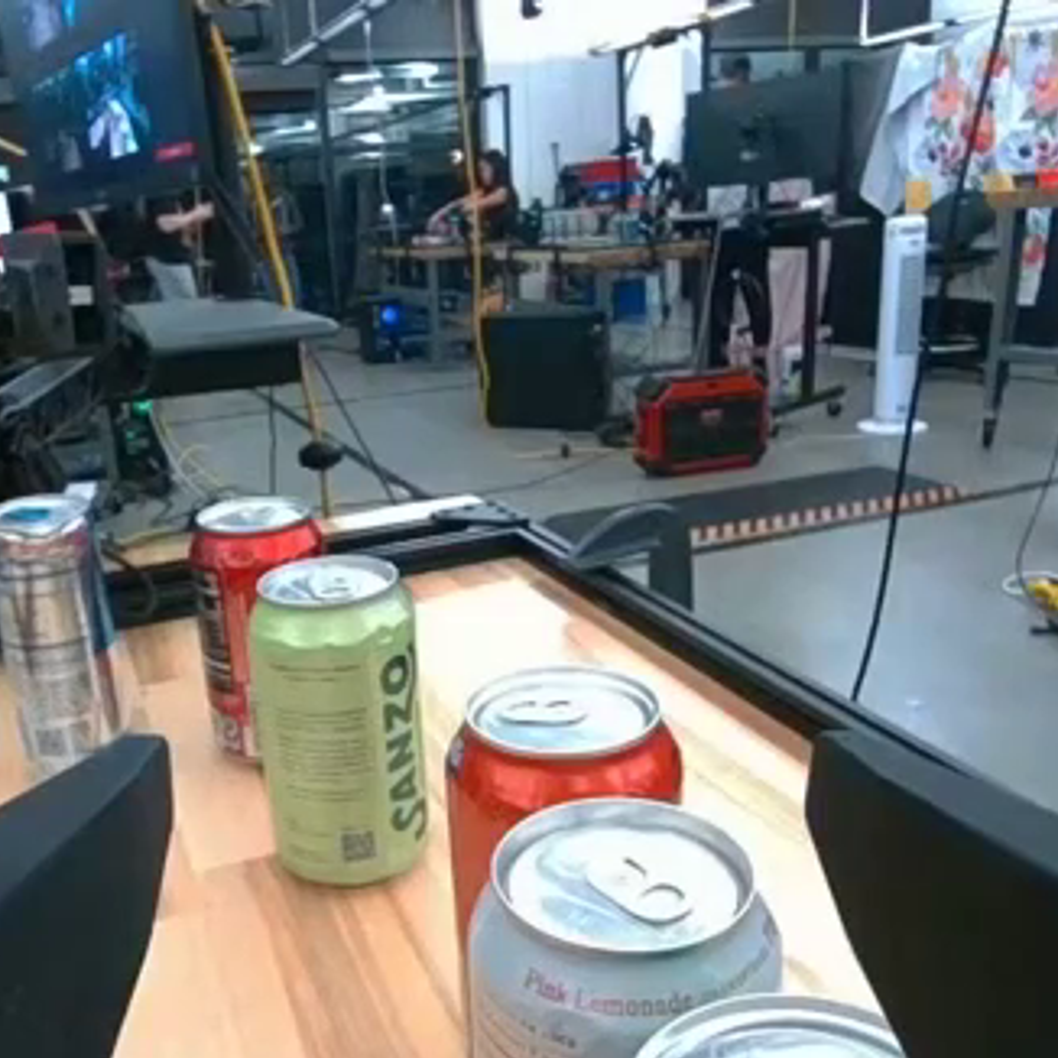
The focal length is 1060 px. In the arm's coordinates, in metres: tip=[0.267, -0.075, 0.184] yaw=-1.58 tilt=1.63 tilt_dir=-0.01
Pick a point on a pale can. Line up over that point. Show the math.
Pale can: at (329, 634)
Spot straight below the gripper: below the picture
Offset right in the picture ≈ -0.042 m
Offset up in the picture ≈ 0.263 m
Picture right, in the arm's axes = (cos(yaw), sin(yaw)) = (cos(-1.58), sin(-1.58)) = (-0.009, -1.000)
Picture up, in the arm's axes = (-sin(yaw), cos(yaw)) = (1.000, -0.009)
Move = offset right · picture right + offset up · picture up = -0.042 · (-0.009, -1.000) + 0.263 · (1.000, -0.009) = (0.263, 0.040) m
Target = tip + move = (0.267, -0.075) + (0.263, 0.040) = (0.530, -0.035) m
Distance to move = √(0.263² + 0.040²) = 0.266 m
Lined up before moving (within 0.02 m)? 0.266 ≥ 0.02, so no
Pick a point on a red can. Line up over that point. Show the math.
Red can: at (258, 533)
Spot straight below the gripper: below the picture
Offset right in the picture ≈ -0.081 m
Offset up in the picture ≈ 0.369 m
Picture right, in the arm's axes = (cos(yaw), sin(yaw)) = (cos(-1.58), sin(-1.58)) = (-0.009, -1.000)
Picture up, in the arm's axes = (-sin(yaw), cos(yaw)) = (1.000, -0.009)
Move = offset right · picture right + offset up · picture up = -0.081 · (-0.009, -1.000) + 0.369 · (1.000, -0.009) = (0.370, 0.078) m
Target = tip + move = (0.267, -0.075) + (0.370, 0.078) = (0.637, 0.003) m
Distance to move = √(0.370² + 0.078²) = 0.378 m
Lined up before moving (within 0.02 m)? 0.378 ≥ 0.02, so no
